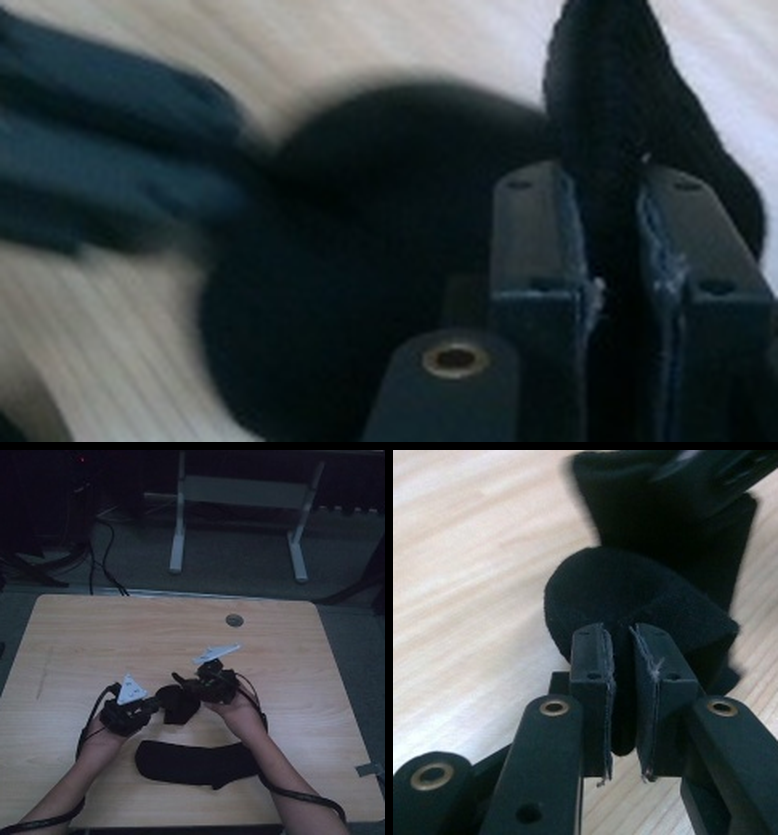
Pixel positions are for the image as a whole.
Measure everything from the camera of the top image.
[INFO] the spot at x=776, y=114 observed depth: 6.9 in
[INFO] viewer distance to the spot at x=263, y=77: 8.5 in
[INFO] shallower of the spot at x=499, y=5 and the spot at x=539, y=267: the spot at x=539, y=267
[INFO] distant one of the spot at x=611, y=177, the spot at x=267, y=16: the spot at x=267, y=16
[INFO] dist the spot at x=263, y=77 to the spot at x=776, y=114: 5.0 in
